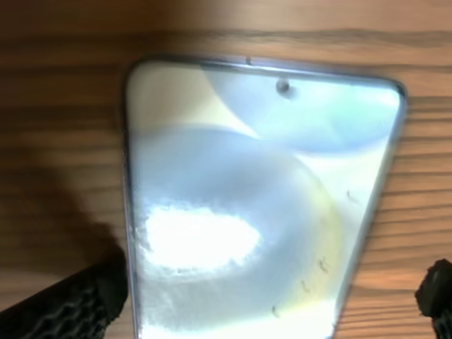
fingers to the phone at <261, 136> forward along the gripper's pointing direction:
1.3 cm
